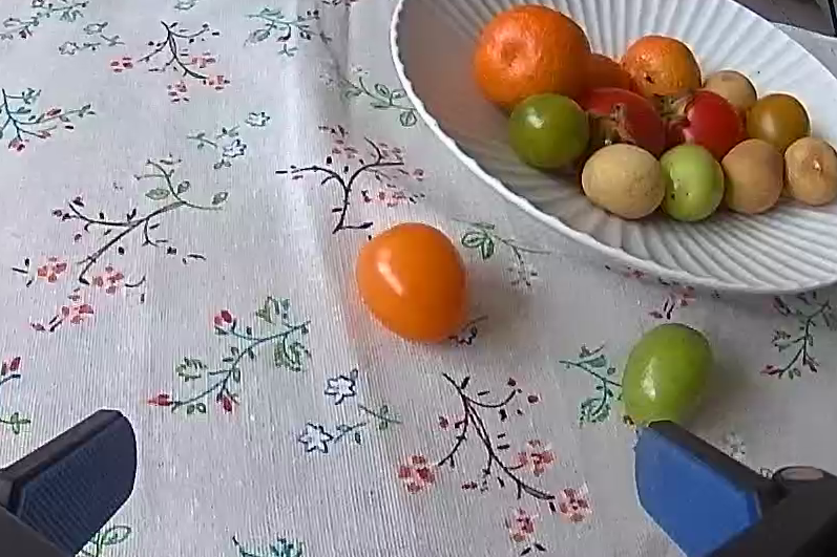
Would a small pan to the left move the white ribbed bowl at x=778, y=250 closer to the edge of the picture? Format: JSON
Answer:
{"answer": "yes"}
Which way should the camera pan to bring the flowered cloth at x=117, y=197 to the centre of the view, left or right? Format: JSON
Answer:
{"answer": "left"}
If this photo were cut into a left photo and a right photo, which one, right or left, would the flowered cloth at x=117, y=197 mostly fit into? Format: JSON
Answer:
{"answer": "left"}
